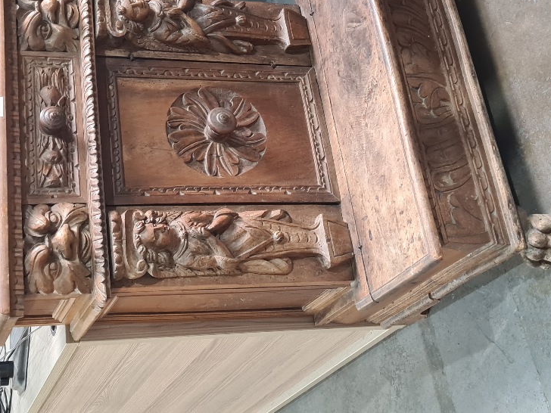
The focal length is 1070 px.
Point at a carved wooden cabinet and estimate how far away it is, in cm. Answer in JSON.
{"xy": [237, 152], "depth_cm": 168.1}
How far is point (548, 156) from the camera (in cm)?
163.6
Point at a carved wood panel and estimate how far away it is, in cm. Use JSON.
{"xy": [435, 94], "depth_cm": 163.0}
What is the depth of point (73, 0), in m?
1.71
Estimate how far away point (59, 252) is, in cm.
150.2
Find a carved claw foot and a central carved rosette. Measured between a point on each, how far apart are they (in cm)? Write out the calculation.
Carved claw foot: pixel (544, 240), depth ≈ 159.1 cm
Central carved rosette: pixel (216, 131), depth ≈ 166.3 cm
Offset in the image plane ≈ 51.7 cm
Depth offset = 166.3 − 159.1 = 7.2 cm
Distance = √(offset in the image plane² + depth offset²) = √(51.7² + 7.2²) = 52.2 cm
